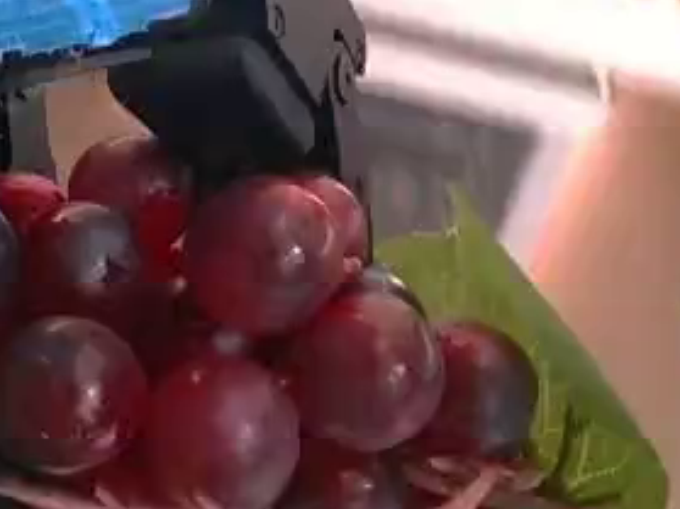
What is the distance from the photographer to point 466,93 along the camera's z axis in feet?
3.853

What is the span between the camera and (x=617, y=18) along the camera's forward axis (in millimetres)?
1215

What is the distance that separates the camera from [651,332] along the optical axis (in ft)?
6.788

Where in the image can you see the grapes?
[208, 400]

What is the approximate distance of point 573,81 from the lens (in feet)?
3.896
